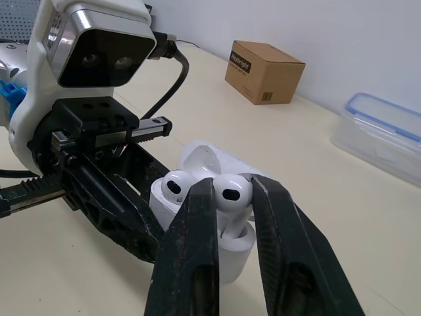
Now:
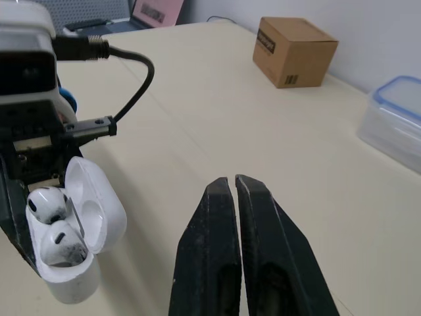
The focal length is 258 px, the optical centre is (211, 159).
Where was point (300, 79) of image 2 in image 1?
[274, 96]
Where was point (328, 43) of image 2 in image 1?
[297, 64]
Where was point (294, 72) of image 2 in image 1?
[269, 90]
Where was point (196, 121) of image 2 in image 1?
[188, 135]
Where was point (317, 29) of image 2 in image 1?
[284, 52]
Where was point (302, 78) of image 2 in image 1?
[276, 95]
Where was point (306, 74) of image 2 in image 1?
[279, 91]
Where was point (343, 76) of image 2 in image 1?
[307, 95]
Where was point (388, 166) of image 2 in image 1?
[365, 169]
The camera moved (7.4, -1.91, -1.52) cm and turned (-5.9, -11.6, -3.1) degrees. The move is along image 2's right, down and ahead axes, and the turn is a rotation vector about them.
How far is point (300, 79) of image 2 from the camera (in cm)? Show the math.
In image 1: (274, 96)
Lens distortion: small
With the camera's turn undone = (274, 96) rotated by (5.9, 11.6, 3.1) degrees = (341, 66)
Shift in x = 341 − 300 = 41 px
Pixels from centre = 341 − 211 = 130 px
Depth = (focal length × move right − pixels from centre × move ahead) ÷ shift = (258 × 7.4 − 130 × (-1.52)) ÷ 41 = (1909.2 − (-197.6)) ÷ 41 = 2106.8 ÷ 41 = 51.4 cm
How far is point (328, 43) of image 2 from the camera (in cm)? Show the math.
In image 1: (297, 64)
Lens distortion: small
With the camera's turn undone = (297, 64) rotated by (5.9, 11.6, 3.1) degrees = (373, 28)
Shift in x = 373 − 328 = 45 px
Pixels from centre = 373 − 211 = 162 px
Depth = (focal length × move right − pixels from centre × move ahead) ÷ shift = (258 × 7.4 − 162 × (-1.52)) ÷ 45 = (1909.2 − (-246.24)) ÷ 45 = 2155.44 ÷ 45 = 47.9 cm
